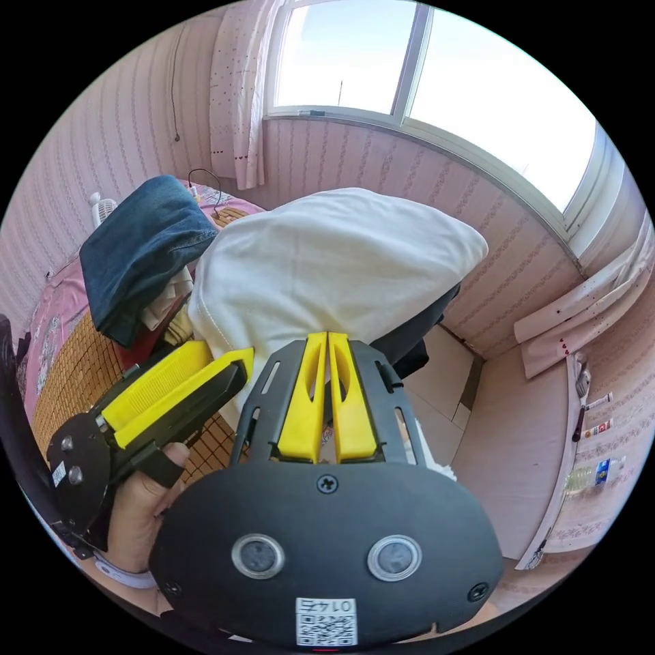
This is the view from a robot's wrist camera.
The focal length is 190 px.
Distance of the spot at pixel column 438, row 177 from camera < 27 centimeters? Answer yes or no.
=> No.
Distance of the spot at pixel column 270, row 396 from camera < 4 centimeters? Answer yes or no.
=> No.
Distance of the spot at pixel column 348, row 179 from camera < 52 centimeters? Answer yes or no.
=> No.
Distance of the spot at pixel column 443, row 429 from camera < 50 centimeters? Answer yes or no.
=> No.
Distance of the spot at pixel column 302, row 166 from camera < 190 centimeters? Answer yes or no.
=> Yes.
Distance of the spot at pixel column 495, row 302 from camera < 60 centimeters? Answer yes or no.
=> No.
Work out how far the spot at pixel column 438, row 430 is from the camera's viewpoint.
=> Approximately 93.6 centimeters.
